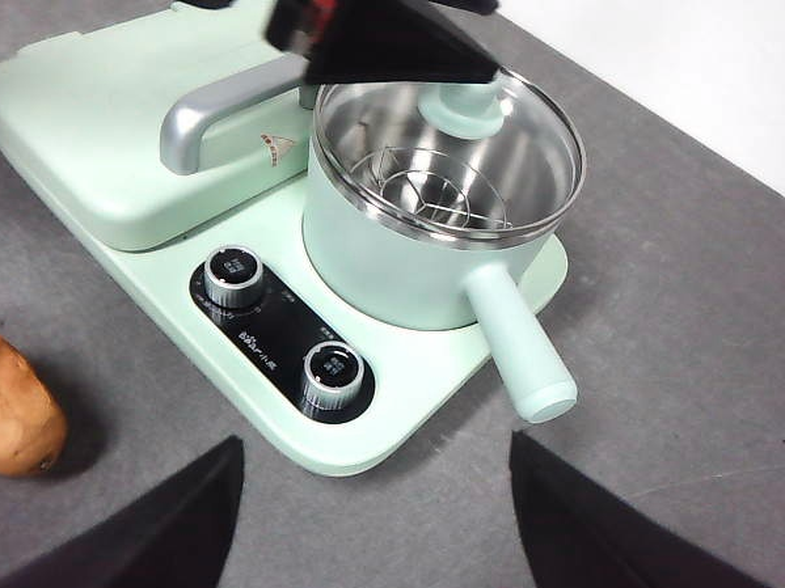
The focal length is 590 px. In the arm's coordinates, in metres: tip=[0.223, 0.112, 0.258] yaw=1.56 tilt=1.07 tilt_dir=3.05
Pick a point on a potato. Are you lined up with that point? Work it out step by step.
Potato: pixel (8, 428)
Where the gripper would land, going straight down: below the image
Offset right in the image ≈ -0.157 m
Offset up in the image ≈ 0.088 m
Image right, in the arm's axes = (cos(yaw), sin(yaw)) = (cos(1.56), sin(1.56)) = (0.011, 1.000)
Image up, in the arm's axes = (-sin(yaw), cos(yaw)) = (-1.000, 0.011)
Move = offset right × image right + offset up × image up = -0.157 × (0.011, 1.000) + 0.088 × (-1.000, 0.011) = (-0.090, -0.156) m
New position = tip + move = (0.223, 0.112) + (-0.090, -0.156) = (0.133, -0.044) m
Distance to move = √((-0.090)² + (-0.156)²) = 0.180 m
Lined up (within 0.02 m)? 0.180 ≥ 0.02, so no
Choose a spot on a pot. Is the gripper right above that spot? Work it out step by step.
Pot: pixel (442, 183)
Where the gripper would land, going straight down: below the image
Offset right in the image ≈ 0.063 m
Offset up in the image ≈ 0.264 m
Image right, in the arm's axes = (cos(yaw), sin(yaw)) = (cos(1.56), sin(1.56)) = (0.011, 1.000)
Image up, in the arm's axes = (-sin(yaw), cos(yaw)) = (-1.000, 0.011)
Move = offset right × image right + offset up × image up = 0.063 × (0.011, 1.000) + 0.264 × (-1.000, 0.011) = (-0.263, 0.066) m
New position = tip + move = (0.223, 0.112) + (-0.263, 0.066) = (-0.040, 0.178) m
Distance to move = √((-0.263)² + 0.066²) = 0.271 m
Lined up (within 0.02 m)? 0.271 ≥ 0.02, so no
